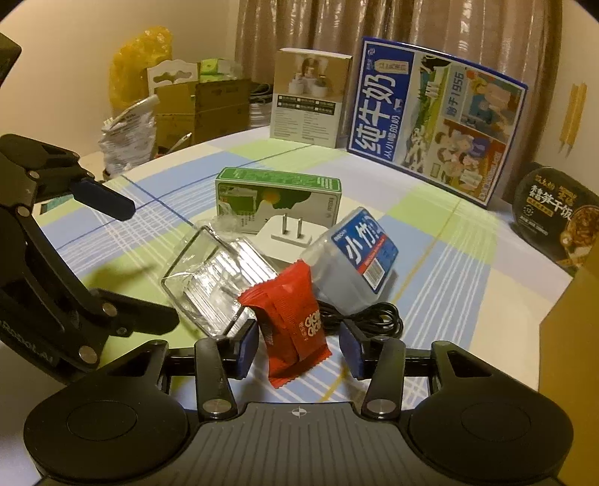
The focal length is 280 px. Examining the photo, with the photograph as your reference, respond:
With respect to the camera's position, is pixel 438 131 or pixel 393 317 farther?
pixel 438 131

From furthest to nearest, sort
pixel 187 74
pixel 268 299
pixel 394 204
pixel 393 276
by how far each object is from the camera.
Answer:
pixel 187 74, pixel 394 204, pixel 393 276, pixel 268 299

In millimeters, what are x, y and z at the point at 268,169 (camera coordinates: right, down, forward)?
(-43, -132, 398)

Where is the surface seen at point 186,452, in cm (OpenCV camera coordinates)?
(-2.2, 3.8, 4.2)

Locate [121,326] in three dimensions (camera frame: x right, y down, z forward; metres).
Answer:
(-0.077, 0.030, 0.103)

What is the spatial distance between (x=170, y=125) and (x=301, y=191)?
1052 millimetres

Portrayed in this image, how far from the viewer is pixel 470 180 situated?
0.38 metres

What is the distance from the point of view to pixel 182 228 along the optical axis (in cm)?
26.8

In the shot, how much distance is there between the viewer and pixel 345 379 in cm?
16.4

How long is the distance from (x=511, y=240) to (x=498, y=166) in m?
0.12

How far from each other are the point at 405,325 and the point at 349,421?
0.540 ft

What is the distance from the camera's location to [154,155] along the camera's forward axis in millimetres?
987

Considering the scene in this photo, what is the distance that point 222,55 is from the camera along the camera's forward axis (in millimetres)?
1472

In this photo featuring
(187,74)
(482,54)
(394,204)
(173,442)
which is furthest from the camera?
(187,74)

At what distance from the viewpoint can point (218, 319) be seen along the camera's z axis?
6.46 inches

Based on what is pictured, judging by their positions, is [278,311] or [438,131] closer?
[278,311]

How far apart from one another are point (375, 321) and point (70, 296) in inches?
7.12

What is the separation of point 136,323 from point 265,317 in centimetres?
6.2

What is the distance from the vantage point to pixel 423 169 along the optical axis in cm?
42.6

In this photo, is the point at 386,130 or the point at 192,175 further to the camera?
the point at 386,130

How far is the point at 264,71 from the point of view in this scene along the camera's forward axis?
1476 millimetres

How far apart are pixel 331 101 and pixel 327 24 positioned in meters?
1.13

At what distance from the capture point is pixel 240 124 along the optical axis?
1233 mm
